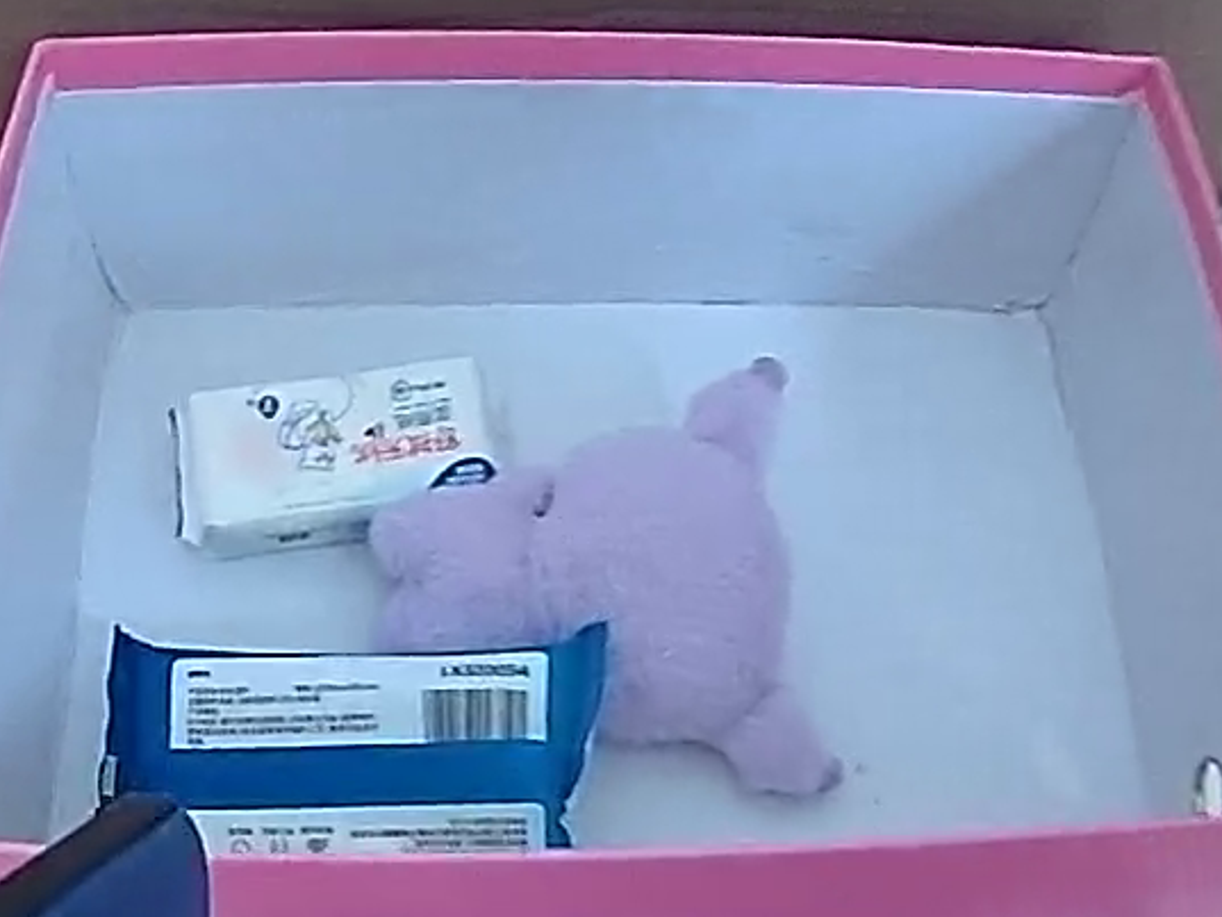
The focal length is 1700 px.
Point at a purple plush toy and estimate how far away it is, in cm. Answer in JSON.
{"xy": [656, 540], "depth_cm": 40.4}
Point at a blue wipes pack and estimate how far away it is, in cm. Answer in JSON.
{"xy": [290, 756], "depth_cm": 37.7}
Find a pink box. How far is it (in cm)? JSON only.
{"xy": [1061, 651], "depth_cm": 44.0}
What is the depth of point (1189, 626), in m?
0.398
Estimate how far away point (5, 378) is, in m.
0.363
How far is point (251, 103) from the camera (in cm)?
40.4
